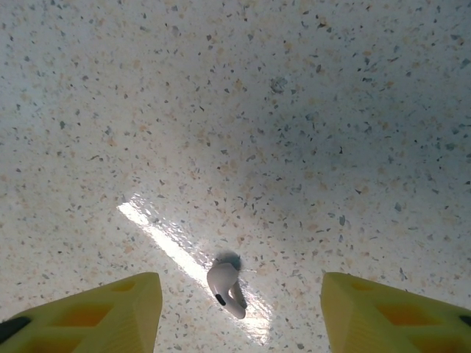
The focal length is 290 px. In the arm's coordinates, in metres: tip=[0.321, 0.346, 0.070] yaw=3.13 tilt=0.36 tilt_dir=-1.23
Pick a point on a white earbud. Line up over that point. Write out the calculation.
White earbud: at (221, 277)
Spot straight below the gripper: (254, 232)
Offset right in the picture ≈ -0.016 m
Offset up in the picture ≈ -0.021 m
Picture right, in the arm's axes = (cos(yaw), sin(yaw)) = (cos(3.13), sin(3.13)) = (-1.000, 0.012)
Picture up, in the arm's axes = (-sin(yaw), cos(yaw)) = (-0.012, -1.000)
Move = offset right × picture right + offset up × picture up = -0.016 × (-1.000, 0.012) + (-0.021) × (-0.012, -1.000) = (0.016, 0.021) m
Goal = tip + move = (0.321, 0.346) + (0.016, 0.021) = (0.337, 0.367) m
Distance to move = √(0.016² + 0.021²) = 0.026 m
Lined up to begin with (within 0.02 m)? 0.026 ≥ 0.02, so no
